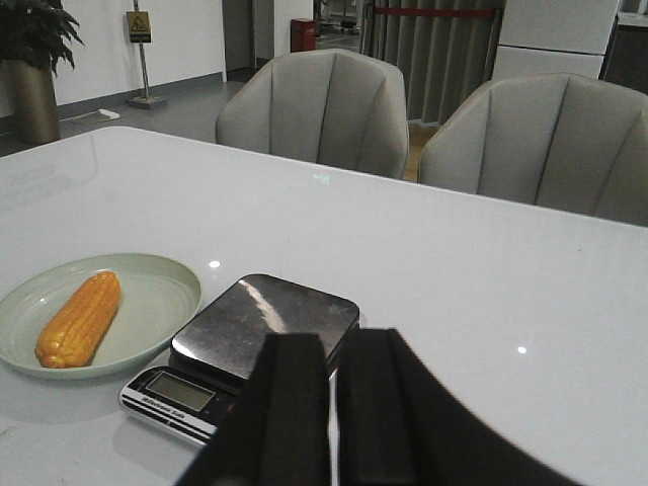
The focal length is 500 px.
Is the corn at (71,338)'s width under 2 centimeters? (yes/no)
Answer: no
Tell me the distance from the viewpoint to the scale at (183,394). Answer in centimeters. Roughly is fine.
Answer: That's 40 centimeters.
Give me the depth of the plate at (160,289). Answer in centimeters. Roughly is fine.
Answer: It's about 56 centimeters away.
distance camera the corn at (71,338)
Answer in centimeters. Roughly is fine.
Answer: Looks like 43 centimeters.
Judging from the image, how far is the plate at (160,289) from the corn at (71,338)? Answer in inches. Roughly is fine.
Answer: Best guess: 5 inches.
